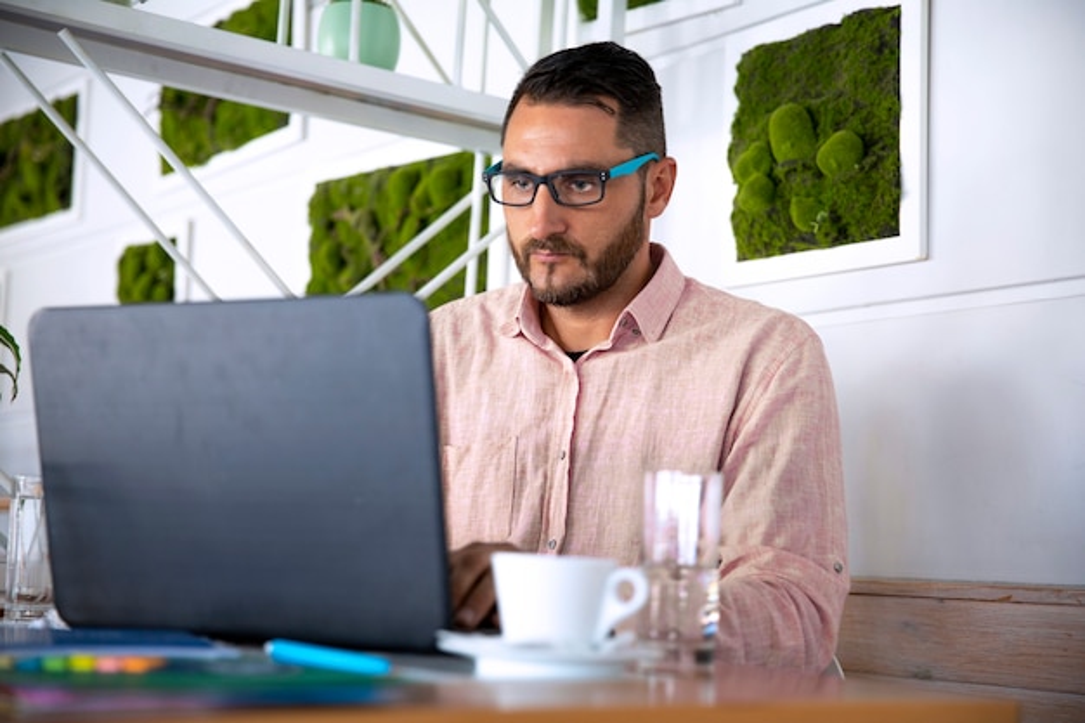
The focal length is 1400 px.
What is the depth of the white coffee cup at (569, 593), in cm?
78.6
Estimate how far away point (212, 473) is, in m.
0.843
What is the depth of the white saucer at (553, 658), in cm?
73.3
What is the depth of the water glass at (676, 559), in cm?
87.7
